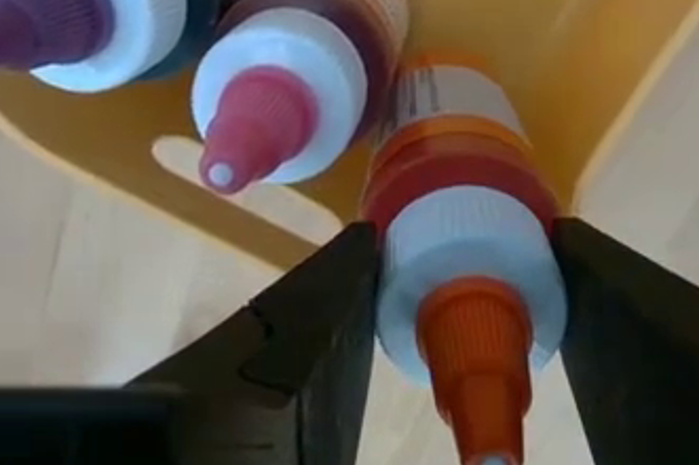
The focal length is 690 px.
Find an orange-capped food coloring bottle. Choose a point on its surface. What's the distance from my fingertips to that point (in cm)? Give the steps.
Where the fingertips would meet: pixel (471, 254), depth ≈ 11.0 cm
Orange-capped food coloring bottle: pixel (459, 203), depth ≈ 9.5 cm
Ahead = object depth − fingertip depth = 9.5 − 11.0 = -1.5 cm
Right of the fingertips ≈ -0.3 cm
Down from the fingertips ≈ -0.9 cm
Distance = √(ahead² + right² + down²) = √((-1.5)² + (-0.3)² + (-0.9)²) = 1.8 cm
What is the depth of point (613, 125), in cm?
13.7
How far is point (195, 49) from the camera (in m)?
0.122
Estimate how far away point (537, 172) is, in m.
0.108
